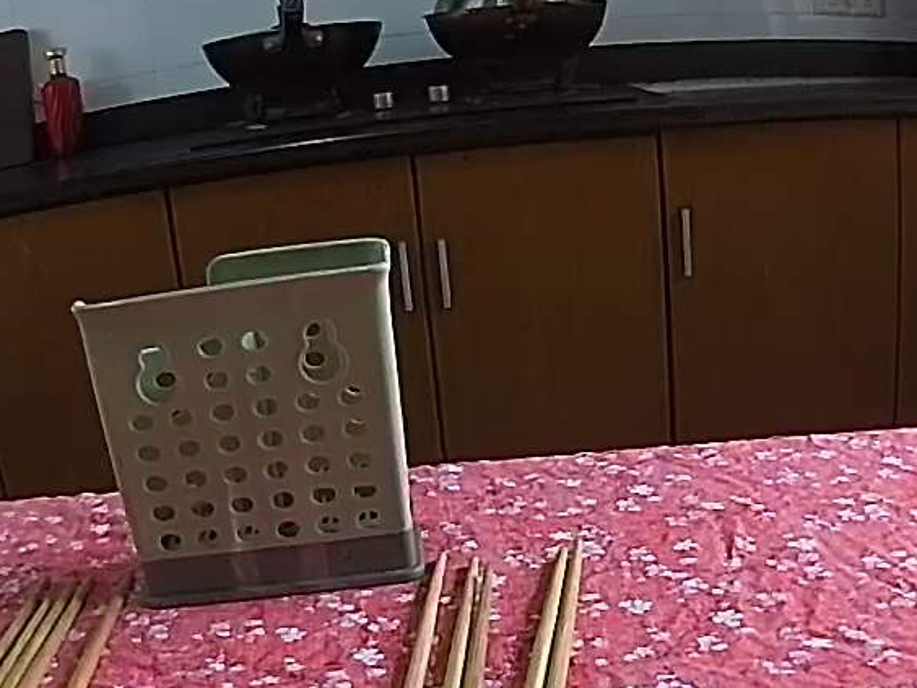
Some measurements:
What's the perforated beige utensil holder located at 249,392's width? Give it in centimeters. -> 12.7 centimeters.
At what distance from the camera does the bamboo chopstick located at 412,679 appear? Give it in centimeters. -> 36.4 centimeters.
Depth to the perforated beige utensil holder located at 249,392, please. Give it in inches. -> 15.9 inches.
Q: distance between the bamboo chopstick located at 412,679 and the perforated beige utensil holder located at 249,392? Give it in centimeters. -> 13.5 centimeters.
